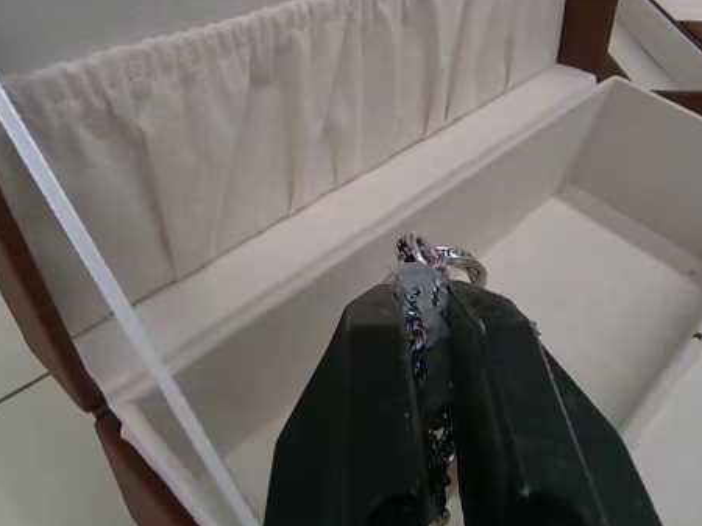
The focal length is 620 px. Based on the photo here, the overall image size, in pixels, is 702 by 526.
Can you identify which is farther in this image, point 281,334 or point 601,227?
point 601,227

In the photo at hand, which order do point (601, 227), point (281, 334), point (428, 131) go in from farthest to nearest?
point (601, 227)
point (428, 131)
point (281, 334)

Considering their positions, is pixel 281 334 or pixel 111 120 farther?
pixel 281 334

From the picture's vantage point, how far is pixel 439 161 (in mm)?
196

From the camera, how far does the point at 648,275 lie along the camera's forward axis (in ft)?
0.754

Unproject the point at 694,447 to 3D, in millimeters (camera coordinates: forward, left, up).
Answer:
(185, -105, -56)

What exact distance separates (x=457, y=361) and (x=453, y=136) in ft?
0.455

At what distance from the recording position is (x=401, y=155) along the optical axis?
197mm

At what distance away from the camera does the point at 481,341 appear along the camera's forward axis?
0.077 metres

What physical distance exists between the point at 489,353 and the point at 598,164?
201mm

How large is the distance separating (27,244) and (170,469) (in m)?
0.052

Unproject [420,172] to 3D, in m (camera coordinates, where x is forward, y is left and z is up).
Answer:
(0.192, -0.022, 0.028)

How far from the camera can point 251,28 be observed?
137mm

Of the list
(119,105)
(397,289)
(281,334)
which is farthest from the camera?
(281,334)

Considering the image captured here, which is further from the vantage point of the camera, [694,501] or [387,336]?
[694,501]

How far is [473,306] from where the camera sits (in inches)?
3.32

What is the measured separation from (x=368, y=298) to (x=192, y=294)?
0.074 m

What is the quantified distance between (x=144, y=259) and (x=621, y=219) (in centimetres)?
19.1

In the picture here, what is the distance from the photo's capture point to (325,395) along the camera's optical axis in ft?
0.230

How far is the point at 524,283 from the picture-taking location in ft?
0.733

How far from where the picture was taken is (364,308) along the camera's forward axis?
0.281ft

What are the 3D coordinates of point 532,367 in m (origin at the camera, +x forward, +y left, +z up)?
(0.072, -0.021, -0.012)

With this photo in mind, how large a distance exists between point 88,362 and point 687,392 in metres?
0.178
